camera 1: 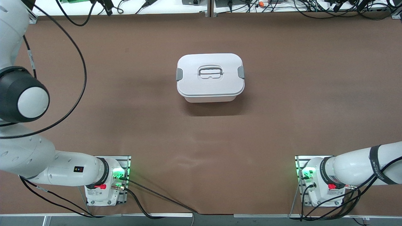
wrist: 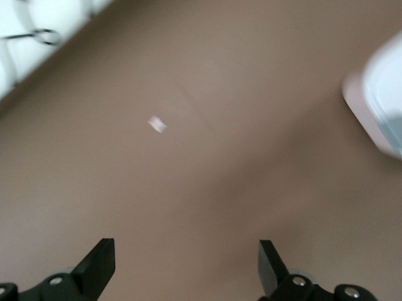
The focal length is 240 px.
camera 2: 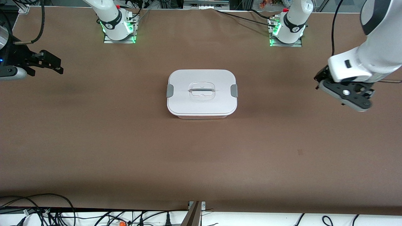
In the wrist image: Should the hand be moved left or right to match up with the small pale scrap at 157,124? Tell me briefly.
Left, no doubt.
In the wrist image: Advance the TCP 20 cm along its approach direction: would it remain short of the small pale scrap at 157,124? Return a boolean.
true
